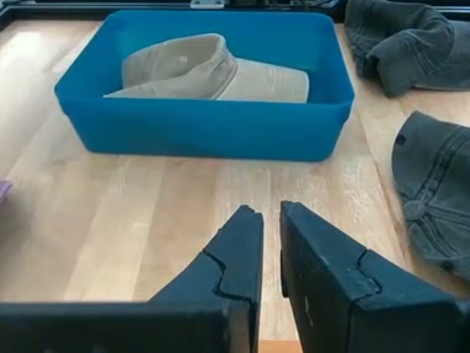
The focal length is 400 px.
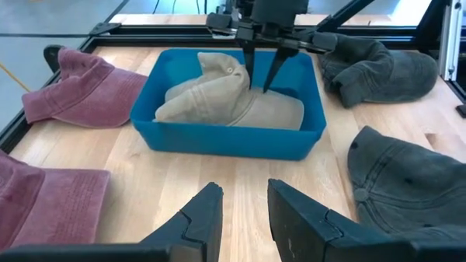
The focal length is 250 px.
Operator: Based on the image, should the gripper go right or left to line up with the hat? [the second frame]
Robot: left
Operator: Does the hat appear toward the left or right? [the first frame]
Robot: right
